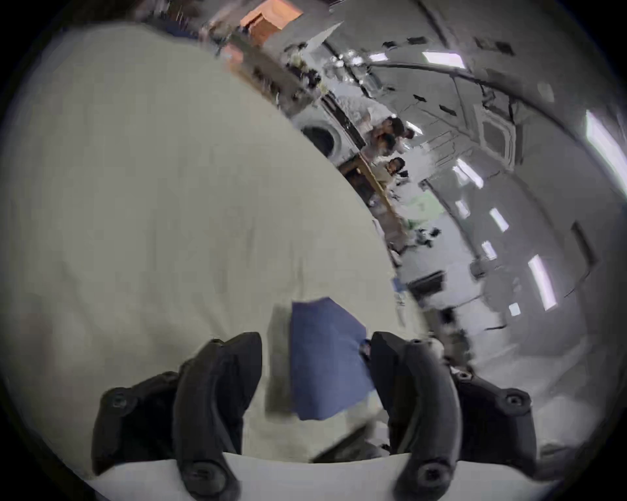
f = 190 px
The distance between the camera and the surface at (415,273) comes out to 462.8cm.
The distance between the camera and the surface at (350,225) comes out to 64.3cm.
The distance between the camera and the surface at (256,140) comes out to 35.0cm.
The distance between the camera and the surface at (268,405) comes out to 14.0cm.
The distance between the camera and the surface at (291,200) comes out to 35.7cm.
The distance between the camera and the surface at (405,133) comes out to 179.8cm.
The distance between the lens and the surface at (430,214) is 455.8cm.
